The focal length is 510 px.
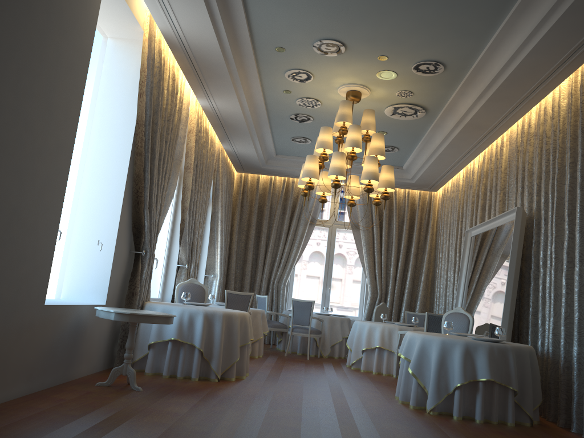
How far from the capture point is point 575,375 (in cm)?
544

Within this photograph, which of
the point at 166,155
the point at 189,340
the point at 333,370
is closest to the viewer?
the point at 189,340

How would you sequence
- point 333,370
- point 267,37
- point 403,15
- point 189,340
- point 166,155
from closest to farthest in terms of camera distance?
point 403,15 → point 189,340 → point 267,37 → point 166,155 → point 333,370

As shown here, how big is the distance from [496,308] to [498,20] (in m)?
3.81

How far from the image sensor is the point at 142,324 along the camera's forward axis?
6199mm

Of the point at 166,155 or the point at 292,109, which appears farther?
the point at 292,109

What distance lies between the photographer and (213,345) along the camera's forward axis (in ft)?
20.1

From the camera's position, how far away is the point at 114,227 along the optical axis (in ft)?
19.6

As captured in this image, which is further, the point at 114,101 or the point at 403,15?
the point at 114,101

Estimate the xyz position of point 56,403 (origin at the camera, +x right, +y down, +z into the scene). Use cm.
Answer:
(-194, 152, 416)

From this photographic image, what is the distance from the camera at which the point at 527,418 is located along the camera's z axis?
5.45 meters

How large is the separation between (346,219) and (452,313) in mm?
11993

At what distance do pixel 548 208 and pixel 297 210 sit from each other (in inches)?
264

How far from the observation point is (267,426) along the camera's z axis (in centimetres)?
417

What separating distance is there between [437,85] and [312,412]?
4.87 metres

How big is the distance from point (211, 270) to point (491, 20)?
7.59 metres

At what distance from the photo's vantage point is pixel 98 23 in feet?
19.9

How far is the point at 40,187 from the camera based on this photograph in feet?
13.9

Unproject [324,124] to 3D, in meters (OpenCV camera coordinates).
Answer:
(0.61, -1.75, 9.36)

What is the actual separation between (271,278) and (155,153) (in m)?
6.23

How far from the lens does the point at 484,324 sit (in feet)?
24.4

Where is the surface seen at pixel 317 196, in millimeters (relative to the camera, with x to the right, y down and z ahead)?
(636, -565, 12675)

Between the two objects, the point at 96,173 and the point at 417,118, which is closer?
the point at 96,173
